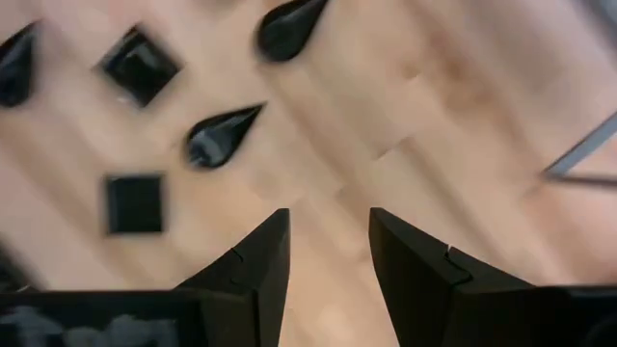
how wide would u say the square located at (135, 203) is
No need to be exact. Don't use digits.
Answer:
Six centimetres.
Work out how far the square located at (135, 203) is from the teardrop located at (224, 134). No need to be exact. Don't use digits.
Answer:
Twelve centimetres.
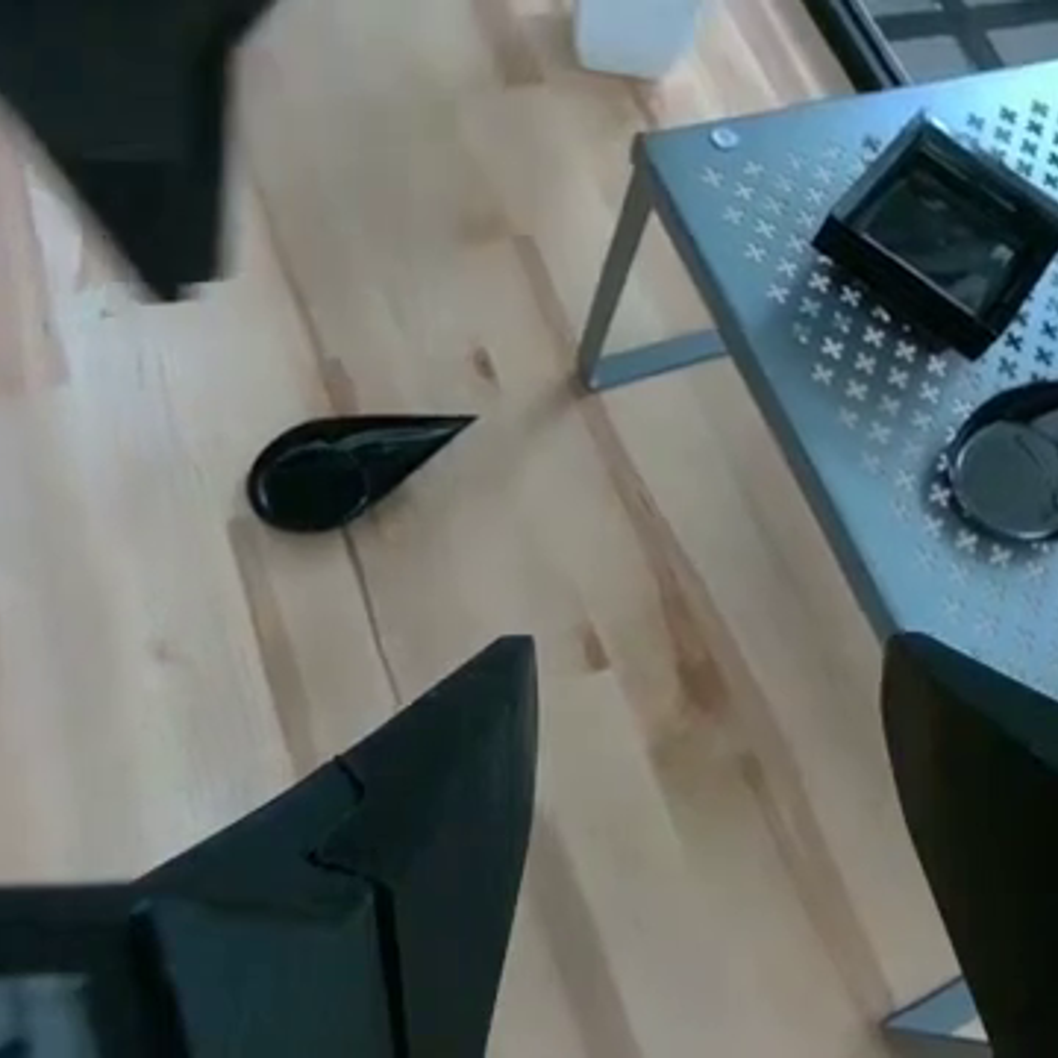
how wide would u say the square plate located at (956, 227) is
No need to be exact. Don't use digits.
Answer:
Six centimetres.
